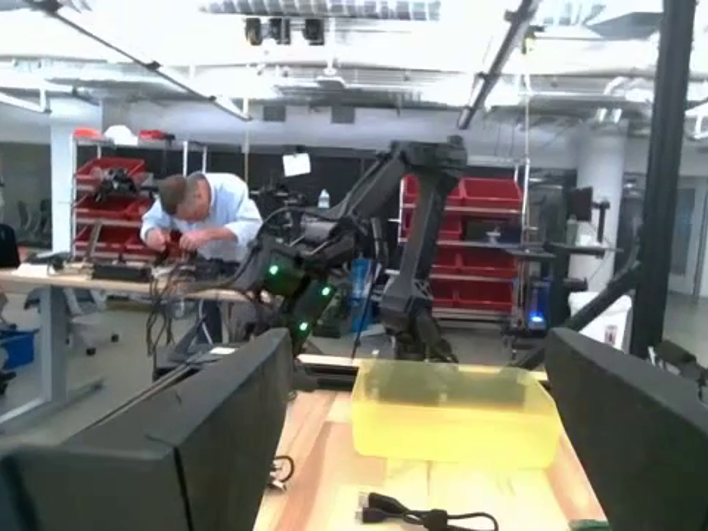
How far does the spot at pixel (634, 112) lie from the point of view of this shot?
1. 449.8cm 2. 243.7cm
1

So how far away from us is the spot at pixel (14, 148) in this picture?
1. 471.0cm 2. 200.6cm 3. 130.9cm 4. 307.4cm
1

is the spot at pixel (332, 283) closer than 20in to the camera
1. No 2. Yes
1

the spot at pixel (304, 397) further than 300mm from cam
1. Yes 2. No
1

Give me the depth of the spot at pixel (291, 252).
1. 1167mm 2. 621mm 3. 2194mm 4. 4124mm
2

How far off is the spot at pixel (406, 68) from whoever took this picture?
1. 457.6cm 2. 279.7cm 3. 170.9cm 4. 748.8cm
1

